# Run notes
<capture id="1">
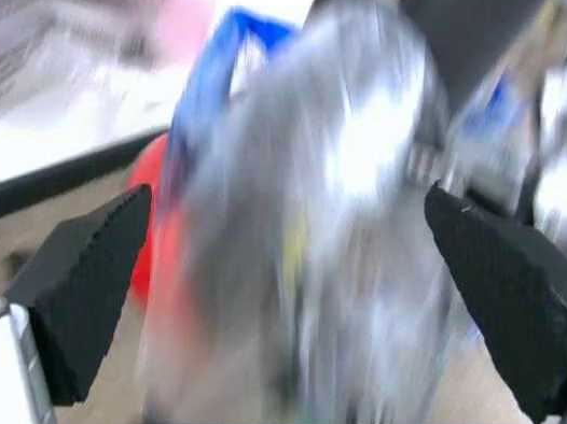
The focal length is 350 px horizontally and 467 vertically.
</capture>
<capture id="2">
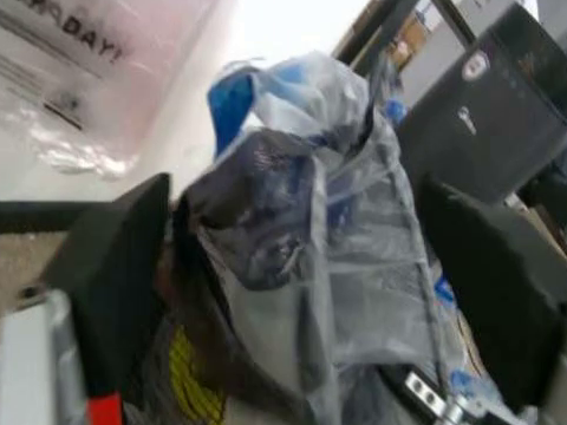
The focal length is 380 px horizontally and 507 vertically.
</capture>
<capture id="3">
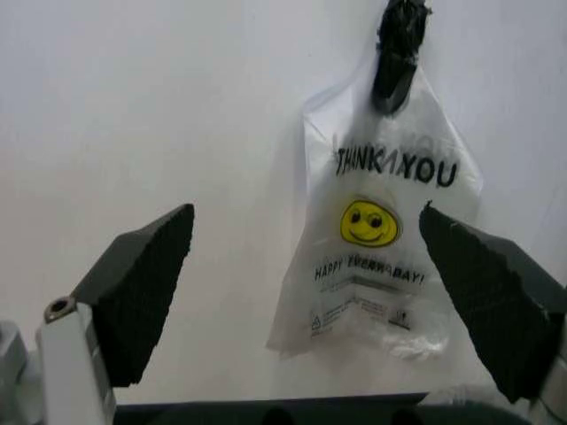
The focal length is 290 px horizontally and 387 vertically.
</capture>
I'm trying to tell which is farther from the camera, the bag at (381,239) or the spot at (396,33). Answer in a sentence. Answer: Of the pair the bag at (381,239) and the spot at (396,33), the one farther out is the bag at (381,239).
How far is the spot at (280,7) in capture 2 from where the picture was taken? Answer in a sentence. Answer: The distance between the lens and the spot at (280,7) in capture 2 is 529 mm.
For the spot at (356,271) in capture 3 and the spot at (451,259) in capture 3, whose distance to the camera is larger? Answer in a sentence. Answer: Of the spot at (356,271) in capture 3 and the spot at (451,259) in capture 3, the camera is farther from the spot at (356,271) in capture 3.
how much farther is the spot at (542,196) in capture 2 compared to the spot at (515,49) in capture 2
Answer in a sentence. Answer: The offset in depth of the spot at (542,196) in capture 2 relative to the spot at (515,49) in capture 2 is 1811 mm.
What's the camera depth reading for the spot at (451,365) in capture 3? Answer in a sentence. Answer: Seen from the camera, the spot at (451,365) in capture 3 lies at a depth of 639 mm.
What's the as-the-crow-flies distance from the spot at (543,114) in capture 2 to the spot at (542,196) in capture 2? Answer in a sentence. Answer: The segment joining the spot at (543,114) in capture 2 and the spot at (542,196) in capture 2 has a length of 2181 mm.
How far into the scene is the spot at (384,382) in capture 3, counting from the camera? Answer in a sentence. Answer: Along the camera's viewing axis, the spot at (384,382) in capture 3 is 627 mm out.
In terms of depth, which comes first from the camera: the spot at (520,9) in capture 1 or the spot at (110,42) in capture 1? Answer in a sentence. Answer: Between the spot at (520,9) in capture 1 and the spot at (110,42) in capture 1, the one closer to the camera is the spot at (110,42) in capture 1.
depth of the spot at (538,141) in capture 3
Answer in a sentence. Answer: The estimated depth of the spot at (538,141) in capture 3 from the camera is 530 mm.
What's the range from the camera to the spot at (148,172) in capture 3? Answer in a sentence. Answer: Relative to the camera, the spot at (148,172) in capture 3 sits at a depth of 441 mm.
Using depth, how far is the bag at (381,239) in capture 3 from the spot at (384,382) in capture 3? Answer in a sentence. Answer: Taking depth into account, the bag at (381,239) in capture 3 and the spot at (384,382) in capture 3 are 286 mm apart.
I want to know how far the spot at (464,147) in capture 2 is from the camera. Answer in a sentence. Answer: From the lens, the spot at (464,147) in capture 2 is about 695 mm away.
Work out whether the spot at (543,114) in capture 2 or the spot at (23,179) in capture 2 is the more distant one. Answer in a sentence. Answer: Looking at the spot at (543,114) in capture 2 and the spot at (23,179) in capture 2, the one further back is the spot at (543,114) in capture 2.
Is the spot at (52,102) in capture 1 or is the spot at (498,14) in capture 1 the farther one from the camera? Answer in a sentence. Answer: Checking the spot at (52,102) in capture 1 against the spot at (498,14) in capture 1, the farther from the camera turns out to be the spot at (498,14) in capture 1.
